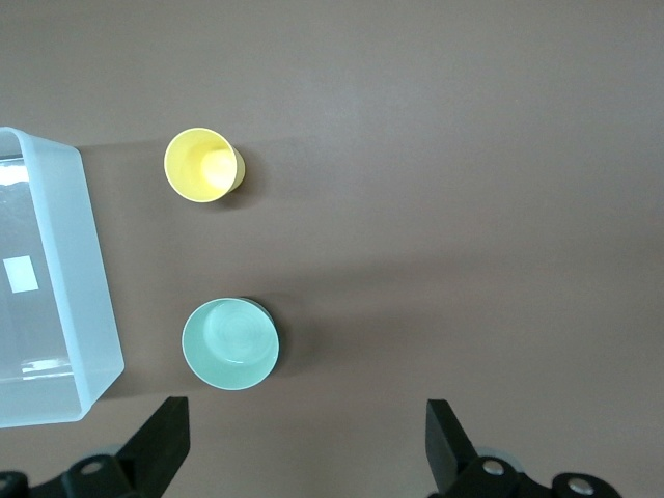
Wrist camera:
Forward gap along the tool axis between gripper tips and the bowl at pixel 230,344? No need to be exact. Still 0.37 metres.
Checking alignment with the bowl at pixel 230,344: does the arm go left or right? Confirmed: left.
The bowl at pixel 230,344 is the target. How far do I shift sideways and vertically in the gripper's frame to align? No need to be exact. Shift 0.13 metres to the left and 0.09 metres down.
